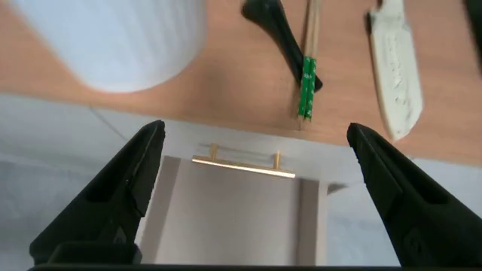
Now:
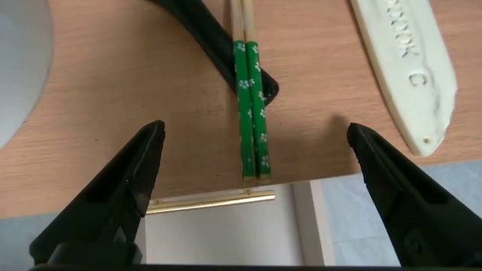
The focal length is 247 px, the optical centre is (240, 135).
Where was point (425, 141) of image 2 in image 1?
[398, 131]
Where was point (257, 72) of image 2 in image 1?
[314, 74]
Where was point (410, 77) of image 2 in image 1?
[396, 99]
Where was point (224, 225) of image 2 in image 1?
[236, 214]
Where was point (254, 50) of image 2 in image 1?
[314, 63]
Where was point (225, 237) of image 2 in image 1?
[234, 224]
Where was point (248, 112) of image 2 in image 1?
[306, 88]
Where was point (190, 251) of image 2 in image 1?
[203, 227]
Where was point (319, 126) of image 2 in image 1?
[340, 111]
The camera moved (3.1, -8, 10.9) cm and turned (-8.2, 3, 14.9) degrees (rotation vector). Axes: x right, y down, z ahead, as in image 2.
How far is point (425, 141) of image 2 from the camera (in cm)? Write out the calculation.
Same point in image 1: (398, 131)
Lens distortion: small
Without the rotation = (398, 131) rotated by (8.2, -3, -14.9) degrees = (373, 58)
Parallax in y = 58 - 141 = -83 px
Pixels from centre = 58 - 135 = -77 px
Depth = (focal length * move down - pixels from centre * move ahead) / parallax = (247 * (-8) - (-77) * 10.9) / (-83) = (-1976 - (-839.3)) / (-83) = -1136.7 / (-83) = 13.7 cm
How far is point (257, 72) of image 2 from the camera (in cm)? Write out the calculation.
Same point in image 1: (314, 74)
Lens distortion: small
Without the rotation = (314, 74) rotated by (8.2, -3, -14.9) degrees = (280, 20)
Parallax in y = 20 - 72 = -52 px
Pixels from centre = 20 - 135 = -115 px
Depth = (focal length * move down - pixels from centre * move ahead) / parallax = (247 * (-8) - (-115) * 10.9) / (-52) = (-1976 - (-1253.5)) / (-52) = -722.5 / (-52) = 13.9 cm
